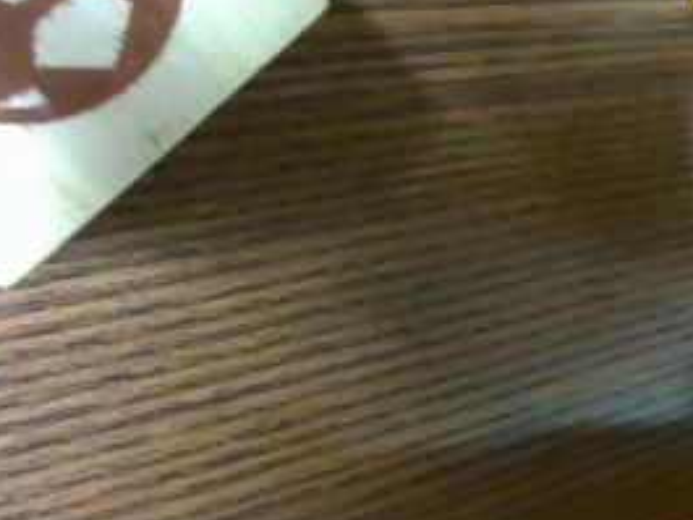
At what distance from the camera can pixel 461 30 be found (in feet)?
0.324

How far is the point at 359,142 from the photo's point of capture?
9.6 centimetres

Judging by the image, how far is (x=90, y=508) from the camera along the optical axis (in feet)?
0.297

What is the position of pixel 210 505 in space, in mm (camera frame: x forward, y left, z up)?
(94, 14, -26)

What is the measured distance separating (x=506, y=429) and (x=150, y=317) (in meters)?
0.045

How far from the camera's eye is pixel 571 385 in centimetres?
10.9

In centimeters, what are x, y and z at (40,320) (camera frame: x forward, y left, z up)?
(8.7, 2.8, -0.6)

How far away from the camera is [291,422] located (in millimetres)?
96

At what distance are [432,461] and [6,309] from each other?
0.159 feet

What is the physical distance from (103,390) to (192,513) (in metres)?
0.016

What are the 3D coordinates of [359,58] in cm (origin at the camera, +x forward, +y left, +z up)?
(9.5, -0.2, 2.2)

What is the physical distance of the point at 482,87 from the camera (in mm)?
100

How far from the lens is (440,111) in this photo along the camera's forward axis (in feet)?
0.324

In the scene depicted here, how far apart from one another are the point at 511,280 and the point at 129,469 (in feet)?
0.157

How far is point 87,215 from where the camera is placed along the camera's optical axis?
58 mm

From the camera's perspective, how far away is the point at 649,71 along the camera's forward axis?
4.26 inches

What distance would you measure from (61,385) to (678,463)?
82 mm
